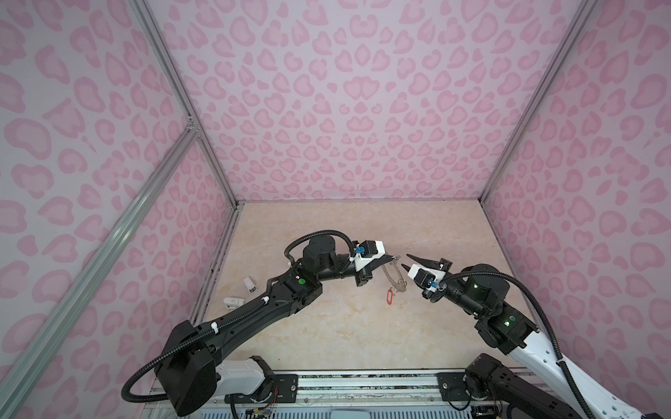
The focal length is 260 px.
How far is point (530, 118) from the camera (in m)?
0.932
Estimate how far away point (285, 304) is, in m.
0.524
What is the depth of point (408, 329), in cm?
86.0
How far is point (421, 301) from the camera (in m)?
0.921
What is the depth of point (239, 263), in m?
1.031
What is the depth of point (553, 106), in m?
0.857
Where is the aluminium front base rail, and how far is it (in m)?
(394, 388), 0.758 m
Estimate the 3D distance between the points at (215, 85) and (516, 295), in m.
1.268
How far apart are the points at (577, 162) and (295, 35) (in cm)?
92.6
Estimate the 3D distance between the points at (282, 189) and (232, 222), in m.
0.272
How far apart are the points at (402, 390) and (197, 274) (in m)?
0.817
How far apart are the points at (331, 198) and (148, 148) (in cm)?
72.6
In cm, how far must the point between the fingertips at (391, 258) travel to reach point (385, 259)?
2.8
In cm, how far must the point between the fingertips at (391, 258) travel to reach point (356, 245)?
10.1
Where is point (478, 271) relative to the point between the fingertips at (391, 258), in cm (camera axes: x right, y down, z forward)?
15.0, 0.7, -14.0
